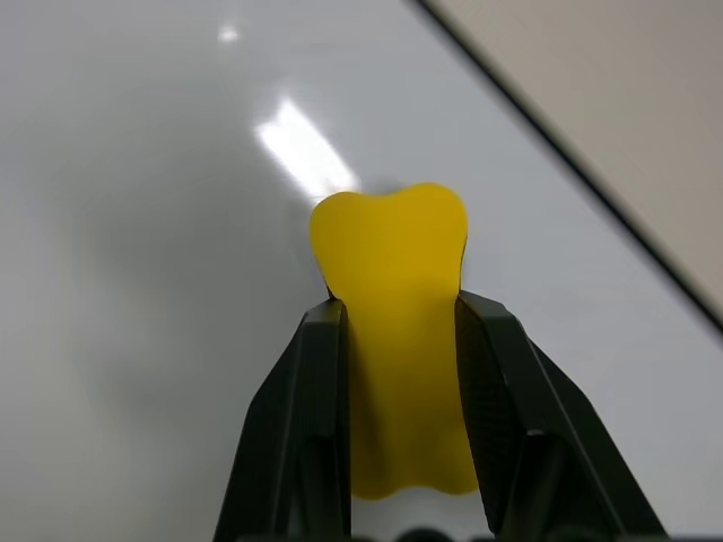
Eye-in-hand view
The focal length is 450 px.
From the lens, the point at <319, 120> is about 120 millimetres away.
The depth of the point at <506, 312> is 82 millimetres.
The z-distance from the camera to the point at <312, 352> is 73 millimetres.
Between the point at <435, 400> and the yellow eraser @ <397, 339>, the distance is 15 millimetres.
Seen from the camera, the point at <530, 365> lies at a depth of 70 millimetres.
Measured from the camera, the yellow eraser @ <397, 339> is 93 millimetres away.
